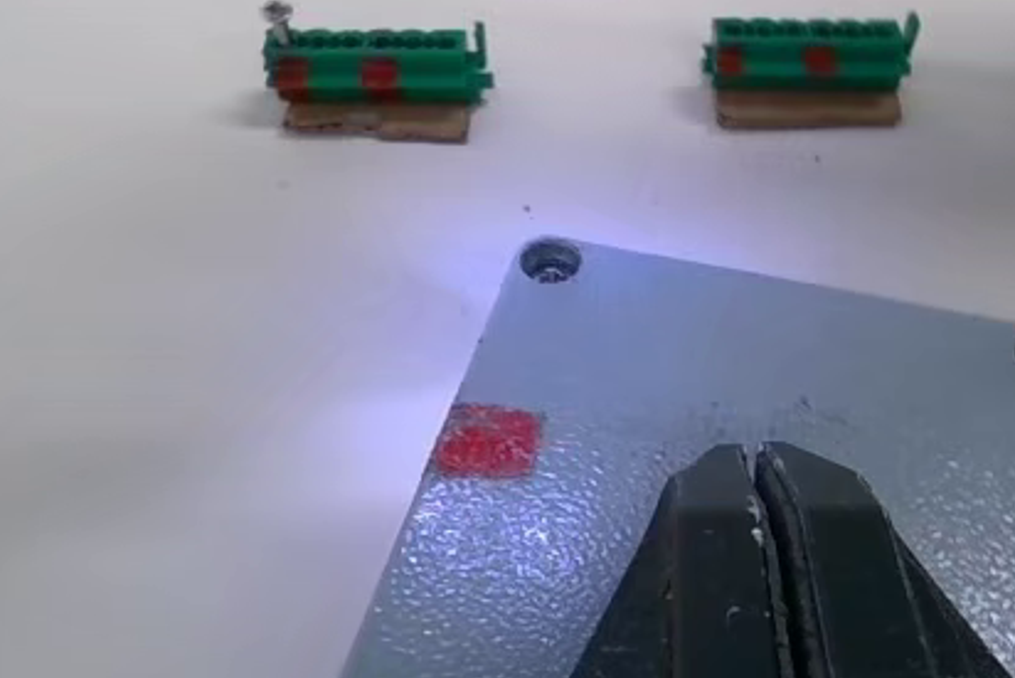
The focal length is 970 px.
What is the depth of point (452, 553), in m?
0.10
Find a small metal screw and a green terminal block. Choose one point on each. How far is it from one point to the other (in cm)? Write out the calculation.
Small metal screw: at (282, 25), depth ≈ 19.7 cm
Green terminal block: at (752, 55), depth ≈ 21.0 cm
Difference in the image plane ≈ 9.8 cm
Depth difference = 21.0 - 19.7 = 1.3 cm
Distance = sqrt(difference in the image plane^2 + depth difference^2) = sqrt(9.8^2 + 1.3^2) = 9.9 cm
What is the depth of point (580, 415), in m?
0.11
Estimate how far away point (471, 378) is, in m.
0.11
